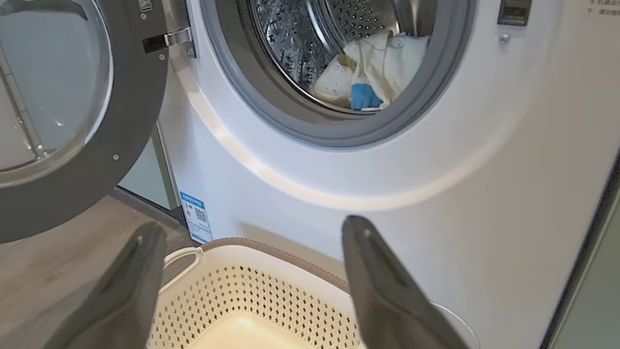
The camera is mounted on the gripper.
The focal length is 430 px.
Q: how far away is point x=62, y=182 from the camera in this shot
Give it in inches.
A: It's roughly 20.1 in from the lens.
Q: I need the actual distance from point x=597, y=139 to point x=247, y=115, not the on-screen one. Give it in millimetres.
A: Approximately 388 mm.
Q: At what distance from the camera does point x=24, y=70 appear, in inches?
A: Its depth is about 17.5 in.
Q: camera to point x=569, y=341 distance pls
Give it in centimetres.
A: Approximately 45.8 cm.
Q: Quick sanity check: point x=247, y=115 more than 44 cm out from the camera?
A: Yes.
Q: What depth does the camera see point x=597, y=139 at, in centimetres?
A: I'd estimate 35.1 cm.
